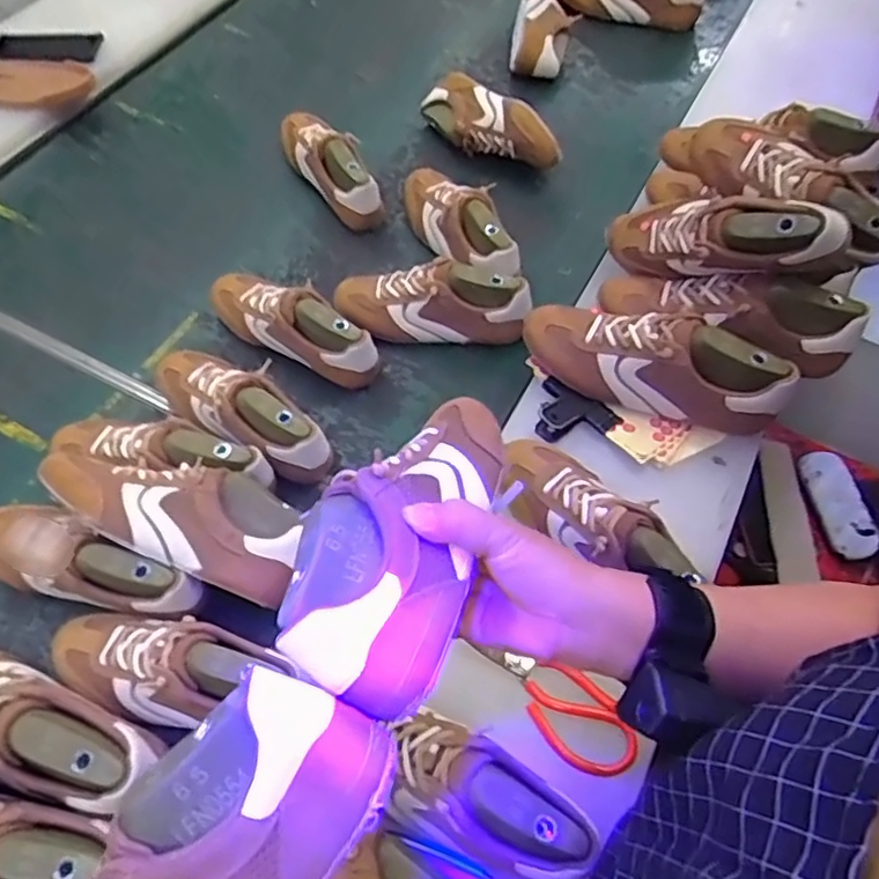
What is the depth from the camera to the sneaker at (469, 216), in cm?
90.4
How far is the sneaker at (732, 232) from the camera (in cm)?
71.9
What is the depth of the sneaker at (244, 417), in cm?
75.8
